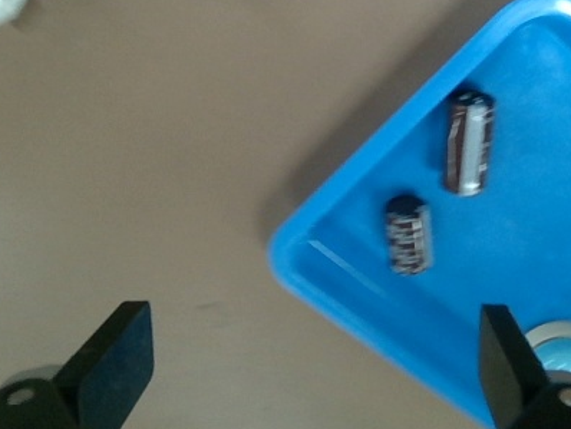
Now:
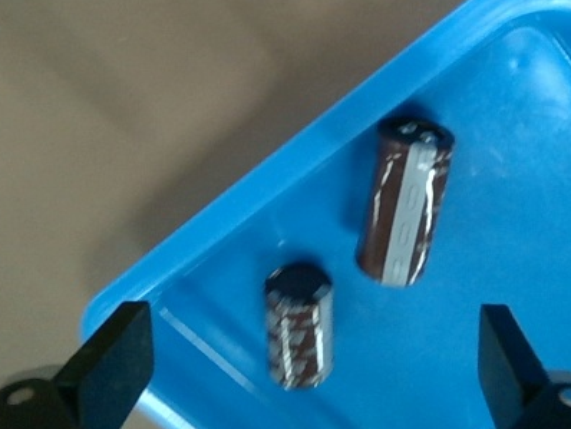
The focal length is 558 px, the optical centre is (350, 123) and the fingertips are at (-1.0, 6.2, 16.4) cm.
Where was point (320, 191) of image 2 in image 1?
[413, 146]
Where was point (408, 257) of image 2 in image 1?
[474, 176]
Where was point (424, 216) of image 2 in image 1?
[482, 149]
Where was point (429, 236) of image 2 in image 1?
[486, 161]
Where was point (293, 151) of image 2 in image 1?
[391, 126]
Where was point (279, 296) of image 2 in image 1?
[394, 213]
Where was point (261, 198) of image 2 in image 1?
[373, 159]
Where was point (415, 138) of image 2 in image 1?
[470, 102]
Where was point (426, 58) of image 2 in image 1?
[472, 54]
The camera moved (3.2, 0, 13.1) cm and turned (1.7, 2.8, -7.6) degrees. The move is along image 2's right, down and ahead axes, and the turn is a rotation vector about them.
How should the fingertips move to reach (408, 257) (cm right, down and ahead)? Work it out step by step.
Same point in image 1: (474, 176)
Lens distortion: small
Without the rotation = (474, 176) rotated by (-1.7, -2.8, 7.6) degrees = (437, 206)
Parallax in y = 206 - 257 = -51 px
Pixels from centre = 206 - 123 = 83 px
Depth = (focal length · move down - pixels from centre · move ahead) / parallax = (558 · 0 - 83 · 13.1) / (-51) = (0 - 1087.3) / (-51) = -1087.3 / (-51) = 21.3 cm
Right of the camera = (x - centre x) · depth / focal length = (408 - 350) · 21.3 / 558 = 2.2 cm
Down from the camera = (y - centre y) · depth / focal length = (257 - 123) · 21.3 / 558 = 5.1 cm
From the fingertips = (right, down, depth) - fingertips = (2.2, 5.1, 21.3) - (-1.0, 6.2, 16.4) = (3.2, -1.1, 4.9) cm
Between the fingers? no
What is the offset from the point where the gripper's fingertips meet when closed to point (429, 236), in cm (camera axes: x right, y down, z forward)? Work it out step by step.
Same point in image 1: (486, 161)
Lens distortion: small
Without the rotation = (486, 161) rotated by (-1.7, -2.8, 7.6) degrees = (451, 193)
Parallax in y = 193 - 236 = -43 px
Pixels from centre = 193 - 123 = 70 px
Depth = (focal length · move down - pixels from centre · move ahead) / parallax = (558 · 0 - 70 · 13.1) / (-43) = (0 - 917) / (-43) = -917 / (-43) = 21.3 cm
Right of the camera = (x - centre x) · depth / focal length = (429 - 350) · 21.3 / 558 = 3.0 cm
Down from the camera = (y - centre y) · depth / focal length = (236 - 123) · 21.3 / 558 = 4.3 cm
From the fingertips = (right, down, depth) - fingertips = (3.0, 4.3, 21.3) - (-1.0, 6.2, 16.4) = (4.0, -1.9, 4.9) cm
Between the fingers? no
